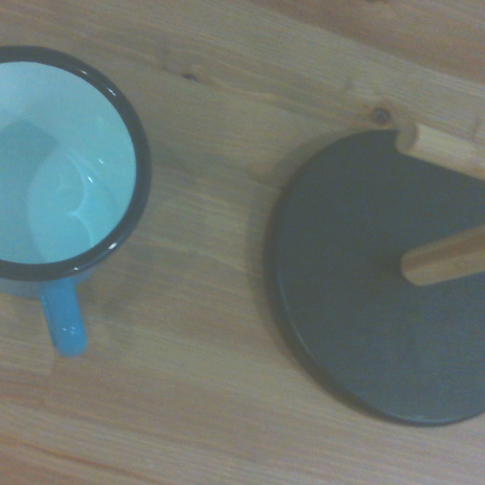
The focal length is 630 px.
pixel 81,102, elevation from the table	6.1 centimeters
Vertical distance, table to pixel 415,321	2.1 centimeters
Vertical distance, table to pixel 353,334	2.0 centimeters
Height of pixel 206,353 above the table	0.0 centimeters
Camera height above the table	30.7 centimeters
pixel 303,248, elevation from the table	1.8 centimeters
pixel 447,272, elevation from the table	6.2 centimeters
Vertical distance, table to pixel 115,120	6.9 centimeters
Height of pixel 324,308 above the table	1.9 centimeters
